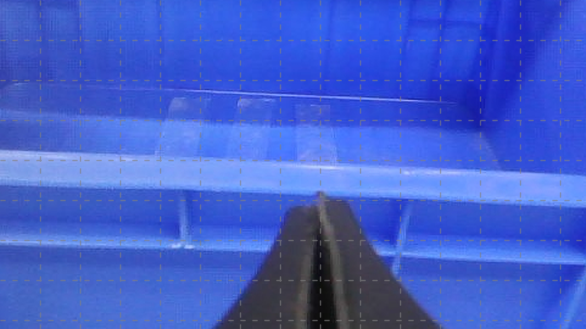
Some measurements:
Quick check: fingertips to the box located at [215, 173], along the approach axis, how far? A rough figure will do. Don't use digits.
six centimetres
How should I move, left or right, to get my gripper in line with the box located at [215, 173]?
left
